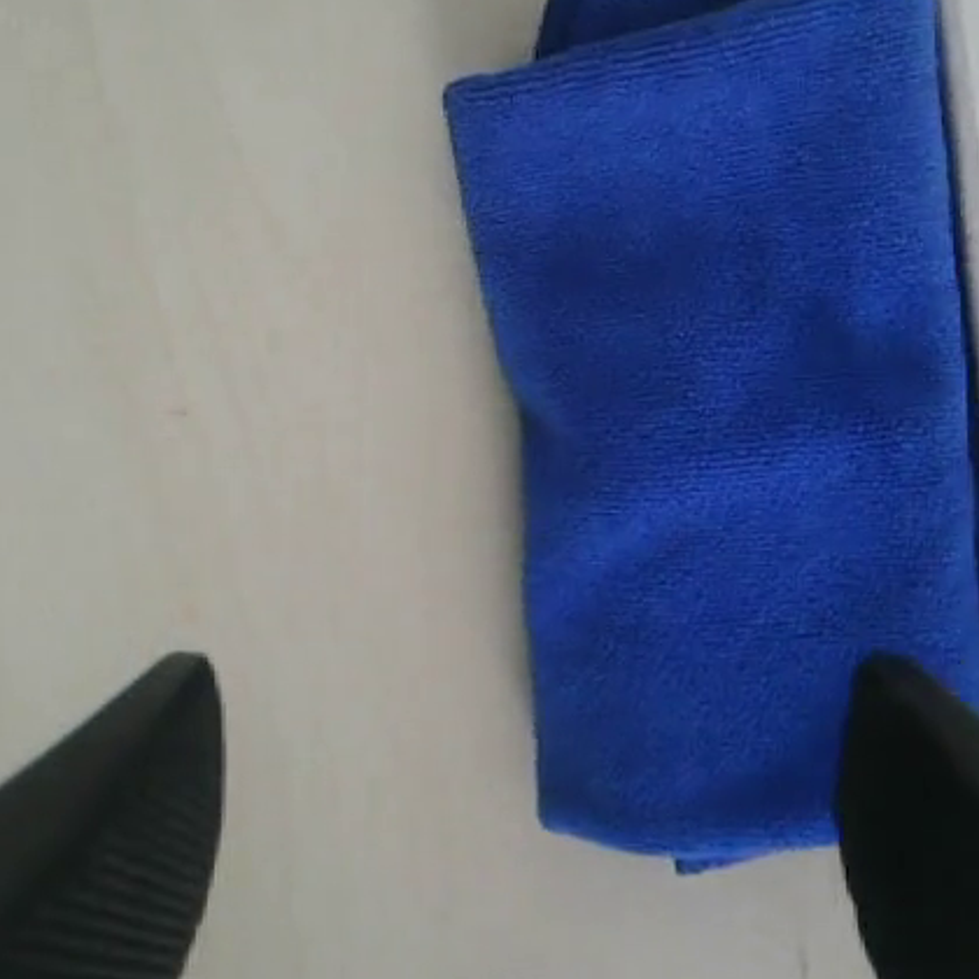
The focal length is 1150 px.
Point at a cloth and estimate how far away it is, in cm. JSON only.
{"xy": [740, 385], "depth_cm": 19.9}
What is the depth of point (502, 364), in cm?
21.4
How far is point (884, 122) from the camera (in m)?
0.189
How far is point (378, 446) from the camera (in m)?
0.230
